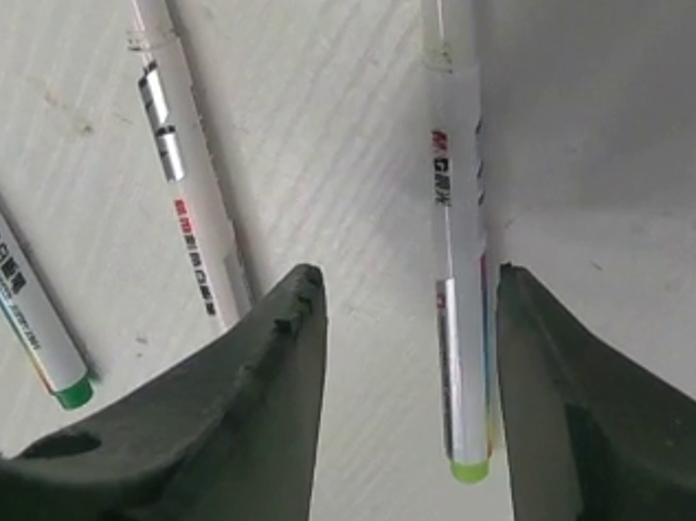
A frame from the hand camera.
[request] Estimate the distance that separates the uncapped green-tipped pen at <459, 179> and the spot at pixel <486, 337>. Use inches.
[reply] 1.5 in
[request] Which object lies further away from the lens, the spot at pixel <686, 251> or the spot at pixel <170, 209>?
[reply] The spot at pixel <170, 209>
[request] The uncapped green-tipped pen at <459, 179> — depth? Use inches.
[reply] 6.1 in
[request] Find the distance between the spot at pixel <486, 337> and the camera. Use inches.
[reply] 7.0 in
[request] Length of the straight line joining the spot at pixel <106, 280> and the spot at pixel <40, 214>? Use inches.
[reply] 0.9 in
[request] what depth is the spot at pixel <106, 280> at
Use inches.
[reply] 8.4 in
[request] What's the spatial distance between the spot at pixel <686, 251> and the spot at pixel <554, 86>? Use inches.
[reply] 1.6 in
[request] What's farther from the viewpoint: the spot at pixel <137, 286> or the spot at pixel <554, 86>?
[reply] The spot at pixel <137, 286>
